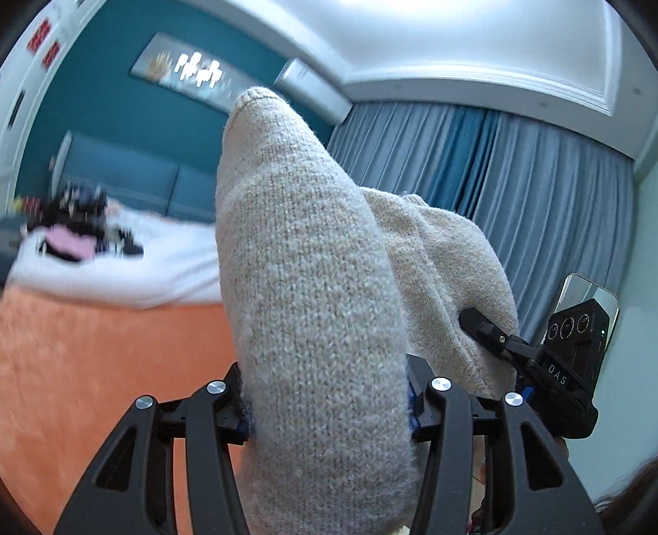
Query: The point at 396,415 or the point at 364,104: which one is farther away from the camera?
Result: the point at 364,104
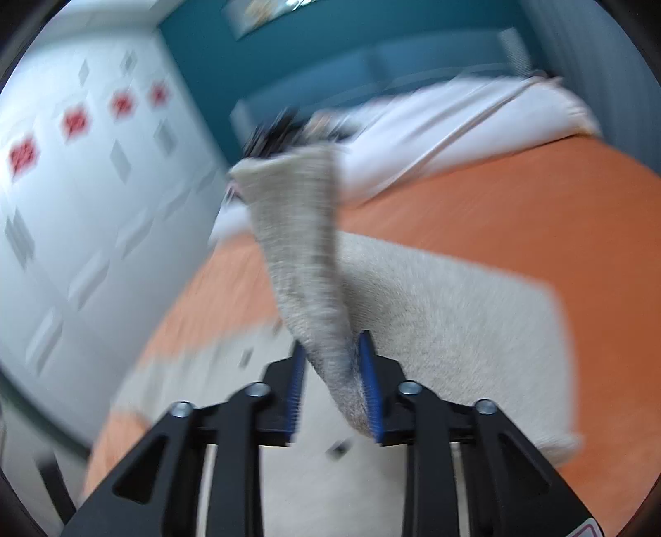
Query: The point at 230,277 or the point at 447,380: which one is farther away from the camera?
Result: the point at 230,277
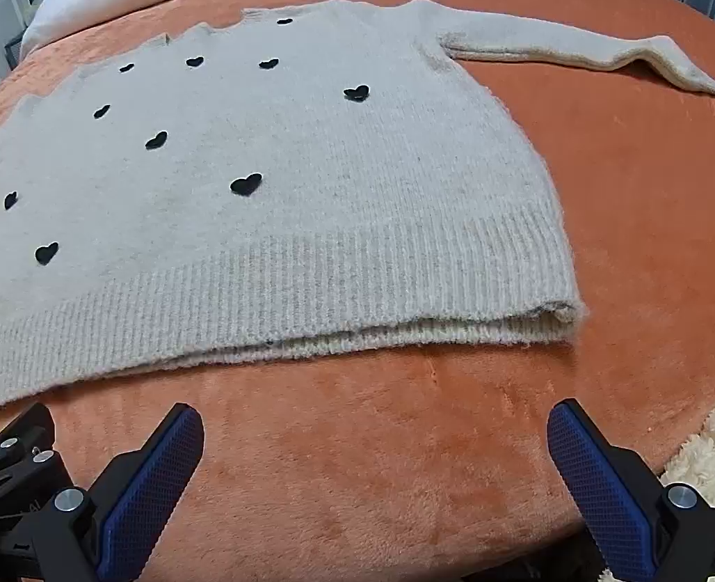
Query: The point at 595,212 or the point at 42,103: which one is farther away from the camera?
Result: the point at 42,103
